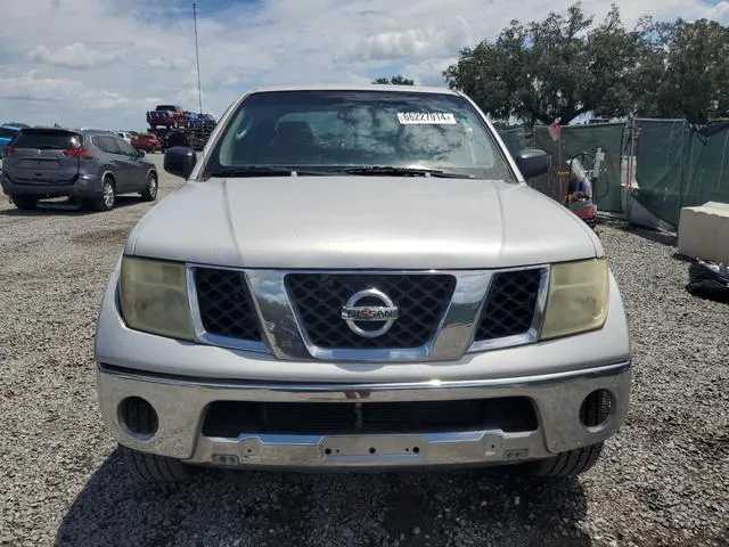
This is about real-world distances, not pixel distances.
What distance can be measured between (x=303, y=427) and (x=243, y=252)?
64 cm

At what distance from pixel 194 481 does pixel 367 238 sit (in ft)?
4.82

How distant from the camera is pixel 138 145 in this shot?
129ft

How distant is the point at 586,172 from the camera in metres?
10.1

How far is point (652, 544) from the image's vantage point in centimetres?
232

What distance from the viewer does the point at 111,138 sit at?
13688 mm

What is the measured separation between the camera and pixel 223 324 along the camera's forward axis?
2029 mm

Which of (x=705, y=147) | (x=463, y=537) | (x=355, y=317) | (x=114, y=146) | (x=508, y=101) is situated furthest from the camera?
(x=508, y=101)

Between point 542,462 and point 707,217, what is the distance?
19.9 ft

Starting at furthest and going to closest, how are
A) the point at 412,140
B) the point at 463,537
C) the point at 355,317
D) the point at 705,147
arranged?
the point at 705,147 > the point at 412,140 > the point at 463,537 > the point at 355,317

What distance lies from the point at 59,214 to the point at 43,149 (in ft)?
4.39

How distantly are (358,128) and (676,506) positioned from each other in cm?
245

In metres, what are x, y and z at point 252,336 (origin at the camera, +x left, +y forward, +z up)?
(0.38, 2.01, -0.21)

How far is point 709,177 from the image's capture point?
8875 millimetres

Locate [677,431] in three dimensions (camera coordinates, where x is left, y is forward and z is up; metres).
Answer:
(-1.67, 3.17, -0.84)

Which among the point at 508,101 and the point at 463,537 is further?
the point at 508,101

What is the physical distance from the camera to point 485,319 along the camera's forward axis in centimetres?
204

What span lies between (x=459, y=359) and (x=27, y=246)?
8.73 metres

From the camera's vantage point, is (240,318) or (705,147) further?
(705,147)

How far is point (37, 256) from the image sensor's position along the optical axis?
26.5 feet

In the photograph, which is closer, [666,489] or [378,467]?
[378,467]

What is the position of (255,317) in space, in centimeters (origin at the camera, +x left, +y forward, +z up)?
(36, 199, -15)

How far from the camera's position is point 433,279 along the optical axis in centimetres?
200
